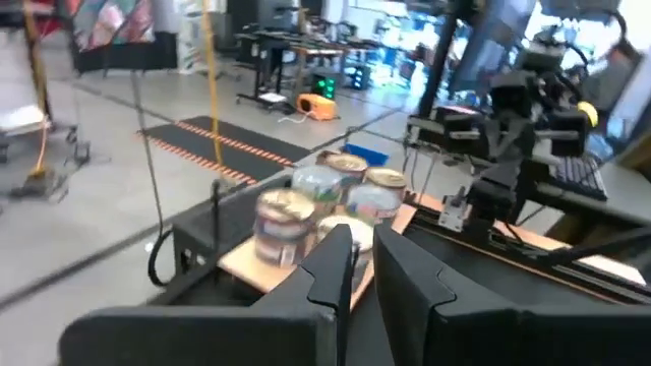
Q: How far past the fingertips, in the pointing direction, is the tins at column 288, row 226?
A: 12.5 inches from the fingertips.
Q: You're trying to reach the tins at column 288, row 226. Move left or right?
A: Looks like left.
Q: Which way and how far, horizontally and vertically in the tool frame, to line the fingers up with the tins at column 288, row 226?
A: Move the gripper 2.6 inches left and 6.1 inches down.
